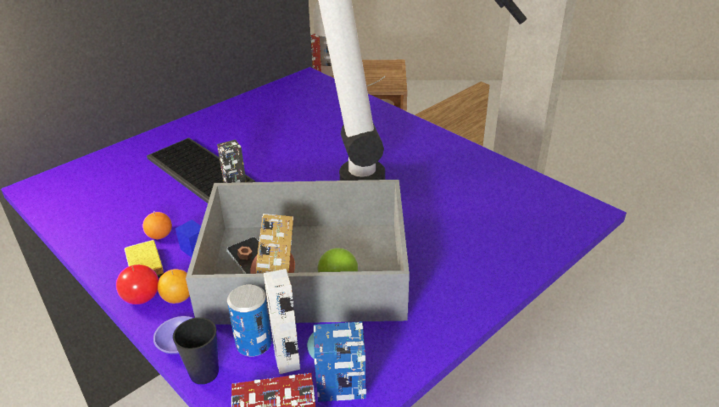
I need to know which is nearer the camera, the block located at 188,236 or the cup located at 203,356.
Comparing how far the block located at 188,236 and the cup located at 203,356 are from the camera, the nearer is the cup.
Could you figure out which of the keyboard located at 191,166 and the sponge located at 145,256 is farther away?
Of the two, the keyboard located at 191,166 and the sponge located at 145,256, the farther is the keyboard.
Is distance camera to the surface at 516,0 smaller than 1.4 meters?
No
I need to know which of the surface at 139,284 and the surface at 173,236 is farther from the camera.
As for the surface at 139,284 and the surface at 173,236, the farther away is the surface at 173,236.
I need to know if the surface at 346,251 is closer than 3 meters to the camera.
Yes
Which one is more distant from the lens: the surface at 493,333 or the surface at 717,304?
Of the surface at 493,333 and the surface at 717,304, the more remote from the camera is the surface at 717,304.
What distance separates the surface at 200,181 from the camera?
The distance between the lens and the surface at 200,181 is 1.59 meters.
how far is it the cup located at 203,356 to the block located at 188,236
The 3D distance between the cup located at 203,356 and the block located at 188,236 comes to 0.35 meters.
